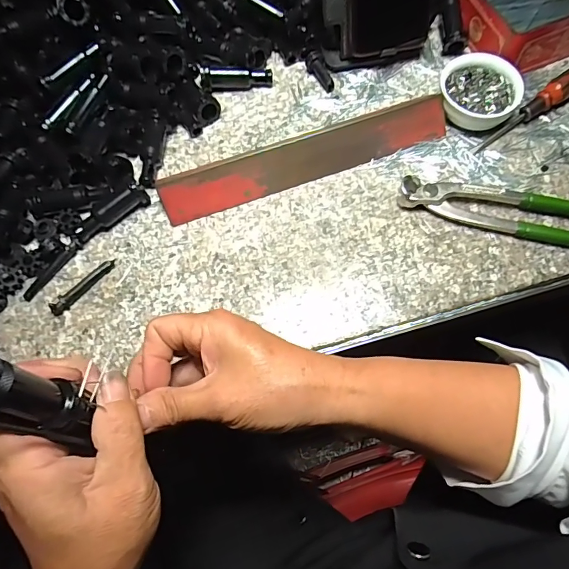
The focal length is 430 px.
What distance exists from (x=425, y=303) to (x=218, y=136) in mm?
245

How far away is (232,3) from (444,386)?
407 millimetres

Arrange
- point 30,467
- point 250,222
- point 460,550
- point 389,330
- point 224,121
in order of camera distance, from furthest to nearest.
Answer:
point 224,121, point 250,222, point 389,330, point 460,550, point 30,467

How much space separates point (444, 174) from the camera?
1.282 feet

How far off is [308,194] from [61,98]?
0.741ft

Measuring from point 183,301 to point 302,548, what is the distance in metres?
0.248

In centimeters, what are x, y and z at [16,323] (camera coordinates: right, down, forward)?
(-21.0, 3.3, 36.1)

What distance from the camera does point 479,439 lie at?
236mm

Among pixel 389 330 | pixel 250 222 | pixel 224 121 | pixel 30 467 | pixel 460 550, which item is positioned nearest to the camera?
pixel 30 467

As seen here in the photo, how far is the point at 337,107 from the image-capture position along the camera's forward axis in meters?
0.430

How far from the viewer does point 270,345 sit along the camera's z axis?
0.236 meters

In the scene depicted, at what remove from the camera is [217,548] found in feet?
1.164

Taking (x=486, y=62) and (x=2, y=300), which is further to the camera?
(x=486, y=62)

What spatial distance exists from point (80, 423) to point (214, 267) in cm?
18.7

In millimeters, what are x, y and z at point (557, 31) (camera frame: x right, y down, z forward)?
(257, -235, 410)

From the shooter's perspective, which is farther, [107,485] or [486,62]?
[486,62]

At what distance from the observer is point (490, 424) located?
0.236 m

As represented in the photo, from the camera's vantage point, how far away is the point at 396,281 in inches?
13.81

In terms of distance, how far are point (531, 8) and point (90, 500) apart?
1.802ft

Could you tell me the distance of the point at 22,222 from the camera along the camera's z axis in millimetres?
381

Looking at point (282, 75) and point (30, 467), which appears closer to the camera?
point (30, 467)

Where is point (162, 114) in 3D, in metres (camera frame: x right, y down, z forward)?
(-0.106, -0.147, 0.412)

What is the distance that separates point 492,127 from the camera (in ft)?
1.298
